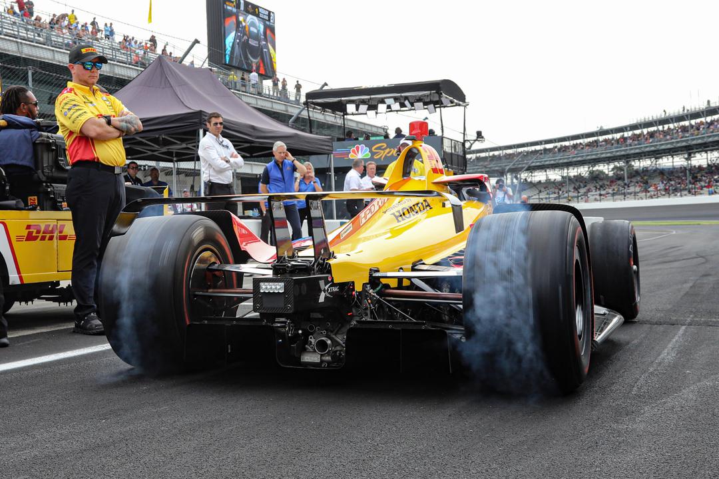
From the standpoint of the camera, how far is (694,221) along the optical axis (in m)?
26.0

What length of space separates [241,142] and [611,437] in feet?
34.8

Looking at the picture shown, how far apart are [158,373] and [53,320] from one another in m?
2.81

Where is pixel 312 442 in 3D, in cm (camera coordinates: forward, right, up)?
(247, -18, -79)

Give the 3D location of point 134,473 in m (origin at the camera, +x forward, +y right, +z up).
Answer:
(2.18, -0.77, -0.80)

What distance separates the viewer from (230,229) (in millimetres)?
4234

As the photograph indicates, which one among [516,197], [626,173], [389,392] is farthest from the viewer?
[626,173]

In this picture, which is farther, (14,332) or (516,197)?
(516,197)

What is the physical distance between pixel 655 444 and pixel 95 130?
13.5ft

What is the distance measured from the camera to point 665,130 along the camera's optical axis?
188ft

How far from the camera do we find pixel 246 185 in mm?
43062

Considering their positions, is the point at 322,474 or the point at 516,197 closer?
the point at 322,474

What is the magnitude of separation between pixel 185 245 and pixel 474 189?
286 centimetres

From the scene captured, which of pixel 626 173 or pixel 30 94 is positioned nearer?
pixel 30 94

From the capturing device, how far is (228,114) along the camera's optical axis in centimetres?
1133

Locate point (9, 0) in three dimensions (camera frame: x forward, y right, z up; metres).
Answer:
(25.70, -14.16, 9.69)

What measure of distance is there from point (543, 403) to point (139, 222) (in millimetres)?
2424

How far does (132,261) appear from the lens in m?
3.50

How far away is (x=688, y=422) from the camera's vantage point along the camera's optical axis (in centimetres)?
263

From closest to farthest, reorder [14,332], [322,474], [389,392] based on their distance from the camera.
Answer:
[322,474] < [389,392] < [14,332]

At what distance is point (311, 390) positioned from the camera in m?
3.22

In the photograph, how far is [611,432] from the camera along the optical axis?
2.53 m

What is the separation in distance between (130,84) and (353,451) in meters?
11.1
